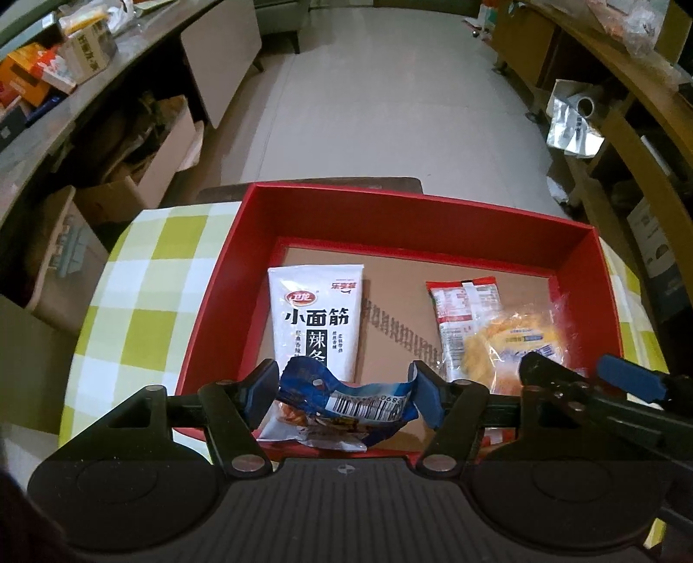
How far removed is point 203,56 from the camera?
519 millimetres

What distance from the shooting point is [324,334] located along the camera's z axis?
224 millimetres

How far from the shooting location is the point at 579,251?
0.22m

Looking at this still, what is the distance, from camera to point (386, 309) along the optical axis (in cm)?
25.4

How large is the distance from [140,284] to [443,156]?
0.72 meters

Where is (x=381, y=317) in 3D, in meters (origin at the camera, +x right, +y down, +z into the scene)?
(0.028, 0.018, 0.251)

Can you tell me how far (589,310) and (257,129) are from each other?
0.88 m

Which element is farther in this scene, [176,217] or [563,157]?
[563,157]

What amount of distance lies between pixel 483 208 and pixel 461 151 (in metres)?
0.64

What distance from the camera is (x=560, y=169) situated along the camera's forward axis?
2.266 ft

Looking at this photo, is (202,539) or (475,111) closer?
(202,539)

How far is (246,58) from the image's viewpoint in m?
0.78

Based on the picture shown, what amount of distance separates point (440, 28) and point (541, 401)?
1.91m

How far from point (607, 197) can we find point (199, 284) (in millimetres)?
749

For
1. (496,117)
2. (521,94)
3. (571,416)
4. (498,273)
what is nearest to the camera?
(571,416)

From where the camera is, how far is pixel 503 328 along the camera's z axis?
0.20m

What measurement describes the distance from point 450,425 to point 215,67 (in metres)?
0.84

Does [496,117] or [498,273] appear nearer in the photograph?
[498,273]

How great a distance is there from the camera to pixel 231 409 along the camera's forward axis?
0.279 ft

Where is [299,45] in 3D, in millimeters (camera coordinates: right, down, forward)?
(-204, -1099, 1111)

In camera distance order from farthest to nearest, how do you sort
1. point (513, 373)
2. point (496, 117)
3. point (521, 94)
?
point (521, 94) → point (496, 117) → point (513, 373)

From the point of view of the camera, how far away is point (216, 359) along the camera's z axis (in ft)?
0.66

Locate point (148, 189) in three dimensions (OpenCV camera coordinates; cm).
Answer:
(-33.5, -17.7, 45.6)
